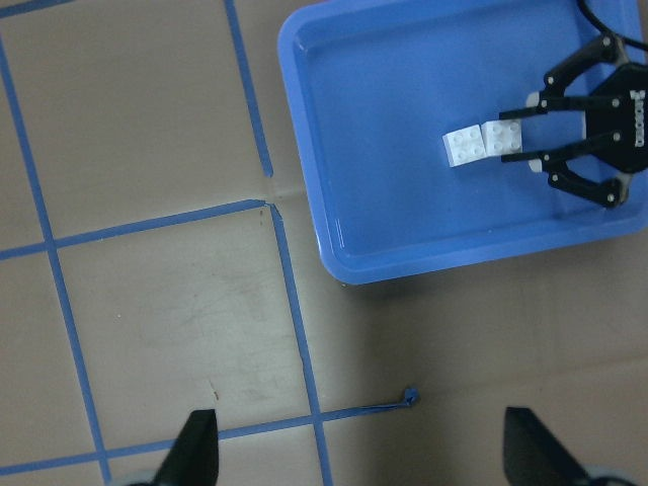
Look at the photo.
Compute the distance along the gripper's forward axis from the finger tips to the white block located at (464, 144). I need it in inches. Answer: 12.1 in.
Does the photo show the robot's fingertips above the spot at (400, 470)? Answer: Yes.
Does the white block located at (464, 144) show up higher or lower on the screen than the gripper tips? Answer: Higher.
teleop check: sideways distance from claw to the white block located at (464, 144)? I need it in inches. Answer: 4.6 in right.
